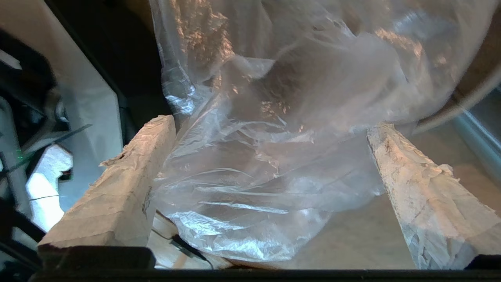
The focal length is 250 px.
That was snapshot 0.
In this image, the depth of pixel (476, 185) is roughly 523 mm.
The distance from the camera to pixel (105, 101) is 381 mm.
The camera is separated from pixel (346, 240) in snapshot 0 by 748 mm.
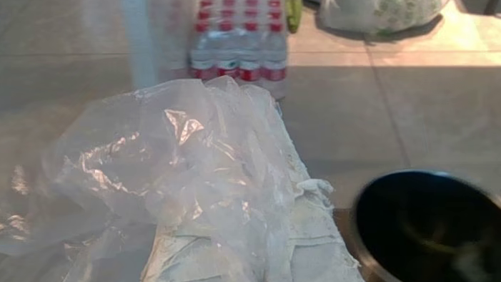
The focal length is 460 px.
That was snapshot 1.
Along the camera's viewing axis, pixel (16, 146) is 1102 mm out.
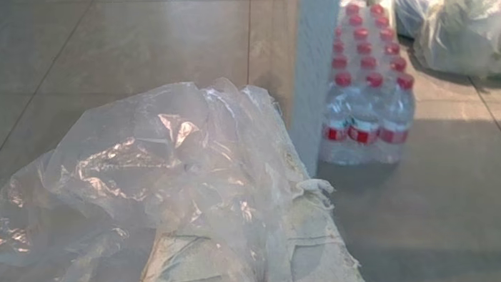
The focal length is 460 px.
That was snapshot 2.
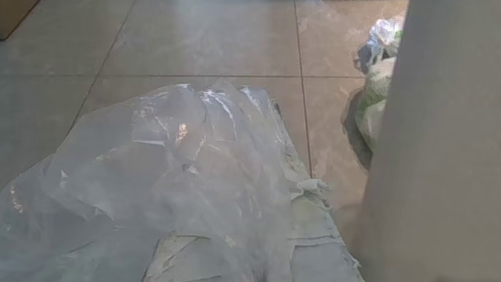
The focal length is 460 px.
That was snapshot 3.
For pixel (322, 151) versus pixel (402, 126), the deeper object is pixel (322, 151).
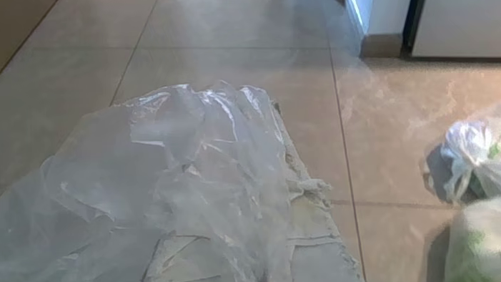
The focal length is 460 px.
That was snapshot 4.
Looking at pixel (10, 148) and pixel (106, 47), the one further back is pixel (106, 47).
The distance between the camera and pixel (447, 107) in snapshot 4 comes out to 1238 mm.
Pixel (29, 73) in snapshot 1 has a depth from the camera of 1353 mm.
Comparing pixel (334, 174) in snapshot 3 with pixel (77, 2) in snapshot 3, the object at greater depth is pixel (77, 2) in snapshot 3.
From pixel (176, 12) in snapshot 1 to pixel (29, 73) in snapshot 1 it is 646 mm.
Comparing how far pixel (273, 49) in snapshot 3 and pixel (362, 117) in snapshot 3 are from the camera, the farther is pixel (273, 49) in snapshot 3.
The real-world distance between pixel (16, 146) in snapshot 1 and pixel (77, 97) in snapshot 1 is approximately 229 mm.
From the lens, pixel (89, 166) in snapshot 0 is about 486 mm away.
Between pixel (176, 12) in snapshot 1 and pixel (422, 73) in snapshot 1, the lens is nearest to pixel (176, 12) in snapshot 1.
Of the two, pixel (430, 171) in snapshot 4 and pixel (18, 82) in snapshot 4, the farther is pixel (18, 82) in snapshot 4.
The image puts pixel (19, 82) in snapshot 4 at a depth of 1320 mm.
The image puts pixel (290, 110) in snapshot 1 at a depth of 1228 mm.
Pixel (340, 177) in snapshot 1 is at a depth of 1046 mm.
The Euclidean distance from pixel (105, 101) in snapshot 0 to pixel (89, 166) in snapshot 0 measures 175 mm.
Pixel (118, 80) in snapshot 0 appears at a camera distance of 372 mm.
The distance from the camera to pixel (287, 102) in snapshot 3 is 1266 mm.
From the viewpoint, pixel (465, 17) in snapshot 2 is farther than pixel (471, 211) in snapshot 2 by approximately 293 mm.
